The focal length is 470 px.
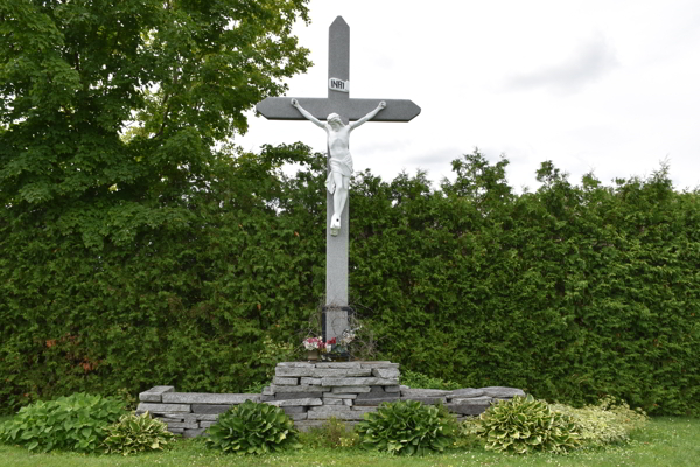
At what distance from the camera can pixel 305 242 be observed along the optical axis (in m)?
6.25

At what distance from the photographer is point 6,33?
5527mm

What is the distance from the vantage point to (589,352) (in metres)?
6.12

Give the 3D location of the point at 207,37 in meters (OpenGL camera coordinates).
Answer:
(-2.27, 3.11, -7.52)

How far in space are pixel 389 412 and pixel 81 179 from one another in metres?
4.59

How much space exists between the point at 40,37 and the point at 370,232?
456 centimetres

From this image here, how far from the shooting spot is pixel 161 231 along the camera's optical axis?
244 inches

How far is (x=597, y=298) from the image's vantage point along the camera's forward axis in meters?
6.21

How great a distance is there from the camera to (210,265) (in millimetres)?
6324

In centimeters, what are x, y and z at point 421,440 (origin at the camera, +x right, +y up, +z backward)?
(68, -195, -446)

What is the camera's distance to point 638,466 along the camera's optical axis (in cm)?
403

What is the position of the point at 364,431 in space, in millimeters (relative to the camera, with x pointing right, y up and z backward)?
(143, -1935, -4629)

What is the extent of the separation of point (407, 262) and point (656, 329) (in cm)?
339

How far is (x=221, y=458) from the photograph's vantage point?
14.1ft

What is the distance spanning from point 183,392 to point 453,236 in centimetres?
385

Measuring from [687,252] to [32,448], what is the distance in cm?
799

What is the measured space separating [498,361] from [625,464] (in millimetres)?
2109

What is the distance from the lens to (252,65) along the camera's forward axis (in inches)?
328
